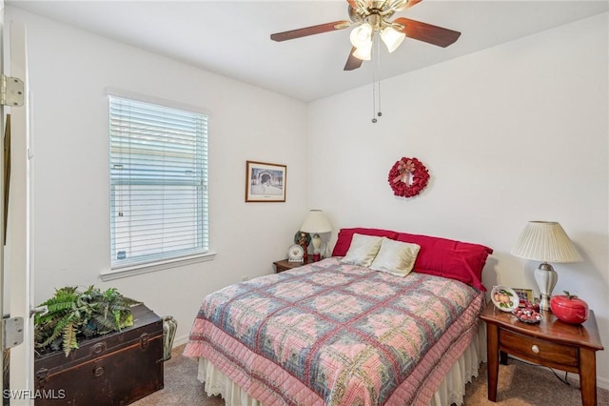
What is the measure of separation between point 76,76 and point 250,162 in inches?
65.5

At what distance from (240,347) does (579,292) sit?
2484mm

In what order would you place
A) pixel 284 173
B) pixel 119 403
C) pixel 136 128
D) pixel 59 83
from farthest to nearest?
1. pixel 284 173
2. pixel 136 128
3. pixel 59 83
4. pixel 119 403

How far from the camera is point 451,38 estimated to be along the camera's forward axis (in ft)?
5.31

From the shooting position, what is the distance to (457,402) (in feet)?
6.00

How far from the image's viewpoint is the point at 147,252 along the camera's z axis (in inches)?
100

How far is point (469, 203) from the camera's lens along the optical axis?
2633 millimetres

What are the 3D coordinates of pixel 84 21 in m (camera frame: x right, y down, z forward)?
(-1.60, -1.32, 2.07)

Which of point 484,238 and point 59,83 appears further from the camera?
point 484,238

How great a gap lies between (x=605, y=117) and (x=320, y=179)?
268 cm

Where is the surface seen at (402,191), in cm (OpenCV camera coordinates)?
(103, -13, 299)

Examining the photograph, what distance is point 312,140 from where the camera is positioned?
155 inches

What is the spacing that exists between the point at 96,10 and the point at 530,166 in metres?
3.45

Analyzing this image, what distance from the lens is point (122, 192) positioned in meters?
2.38

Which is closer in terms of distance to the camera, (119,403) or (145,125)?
(119,403)

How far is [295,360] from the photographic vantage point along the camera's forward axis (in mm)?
1432

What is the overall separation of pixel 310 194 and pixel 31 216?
3028 millimetres

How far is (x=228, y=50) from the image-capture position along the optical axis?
2482mm

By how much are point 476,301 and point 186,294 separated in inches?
101

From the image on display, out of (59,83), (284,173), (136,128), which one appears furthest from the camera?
(284,173)

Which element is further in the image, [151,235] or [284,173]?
[284,173]

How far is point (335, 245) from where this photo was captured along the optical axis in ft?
11.2

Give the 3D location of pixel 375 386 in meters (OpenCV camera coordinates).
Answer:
(0.31, 0.80, 1.24)
